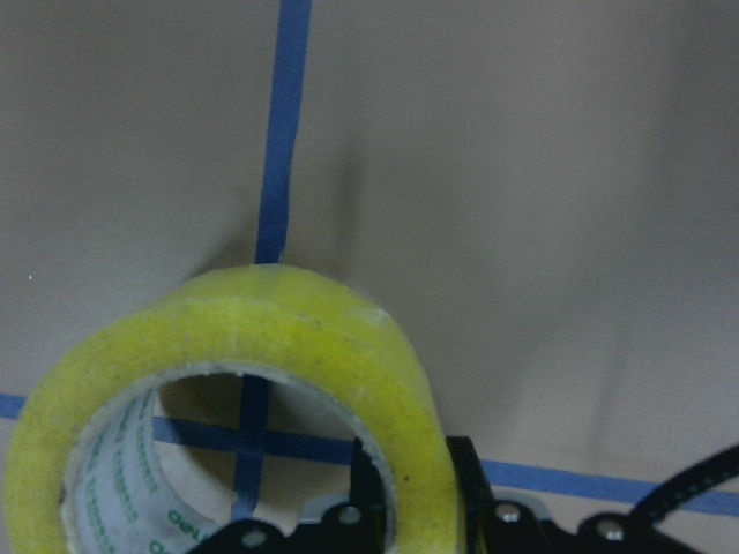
Measure pixel (380, 67) to pixel (323, 202), straight line. (Unit: inches)
I get 1.8 inches.
Tell me how far into the scene pixel (323, 202) sits, measured from the camera. (Unit: inches)
Roughly 6.9 inches from the viewpoint.
Say how far pixel (4, 227) is from pixel (441, 49). (Unit: inches)
Best guess: 6.1 inches.
Depth to pixel (338, 277), please. (Unit: inches)
7.1 inches or so.
Pixel (338, 277) and pixel (203, 390): distance, in inches?
Straight line: 2.5 inches.
